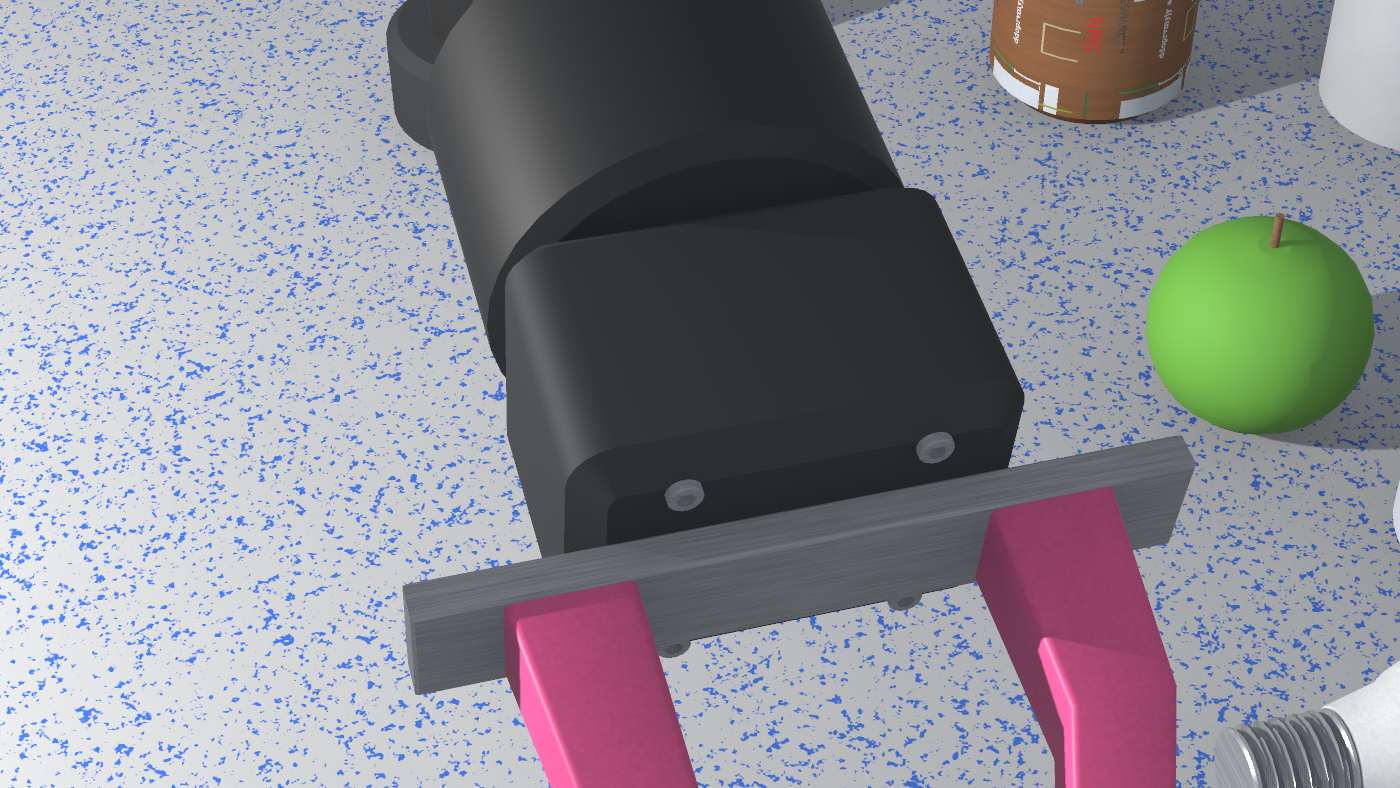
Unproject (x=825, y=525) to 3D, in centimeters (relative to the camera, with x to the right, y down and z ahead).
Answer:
(1.6, 1.7, 31.9)

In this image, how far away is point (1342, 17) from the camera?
77.2 centimetres

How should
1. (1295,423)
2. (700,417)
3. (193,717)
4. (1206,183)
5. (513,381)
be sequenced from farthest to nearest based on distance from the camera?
(1206,183) → (1295,423) → (193,717) → (513,381) → (700,417)

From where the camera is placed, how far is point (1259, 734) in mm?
558

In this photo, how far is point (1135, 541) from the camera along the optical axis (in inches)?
13.35

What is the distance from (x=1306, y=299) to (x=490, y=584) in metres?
0.385

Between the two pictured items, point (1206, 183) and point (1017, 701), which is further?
point (1206, 183)

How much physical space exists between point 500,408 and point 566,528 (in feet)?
1.234

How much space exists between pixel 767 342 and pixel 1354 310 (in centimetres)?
36.9

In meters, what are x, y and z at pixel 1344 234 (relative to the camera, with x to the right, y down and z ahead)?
(0.198, -0.049, 0.746)

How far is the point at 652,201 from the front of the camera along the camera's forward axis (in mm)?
334

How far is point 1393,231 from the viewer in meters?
0.747

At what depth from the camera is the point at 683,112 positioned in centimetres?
33.3

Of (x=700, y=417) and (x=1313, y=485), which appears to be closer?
(x=700, y=417)

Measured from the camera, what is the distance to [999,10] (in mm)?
783

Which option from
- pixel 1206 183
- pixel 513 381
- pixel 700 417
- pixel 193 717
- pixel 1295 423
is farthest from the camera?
pixel 1206 183

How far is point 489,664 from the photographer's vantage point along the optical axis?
31.9 cm

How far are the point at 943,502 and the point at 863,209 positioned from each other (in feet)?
0.142

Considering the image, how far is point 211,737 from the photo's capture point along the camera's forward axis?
0.603 metres

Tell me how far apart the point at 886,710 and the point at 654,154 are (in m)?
0.303

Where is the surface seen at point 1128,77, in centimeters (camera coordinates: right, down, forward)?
(13.6, -10.0, 77.1)

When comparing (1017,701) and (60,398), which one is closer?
(1017,701)

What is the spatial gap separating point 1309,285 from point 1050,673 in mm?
359
